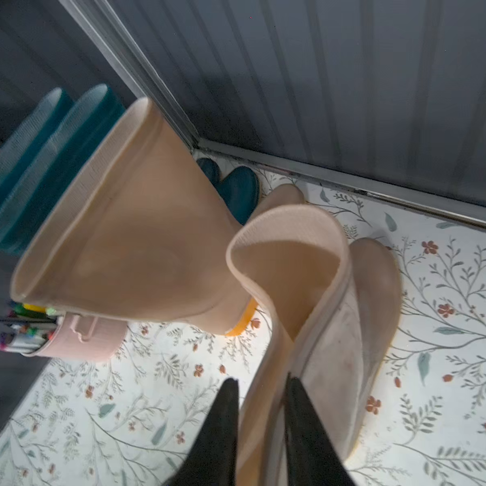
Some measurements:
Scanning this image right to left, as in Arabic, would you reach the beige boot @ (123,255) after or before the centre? after
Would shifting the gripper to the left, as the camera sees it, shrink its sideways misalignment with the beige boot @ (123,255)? yes
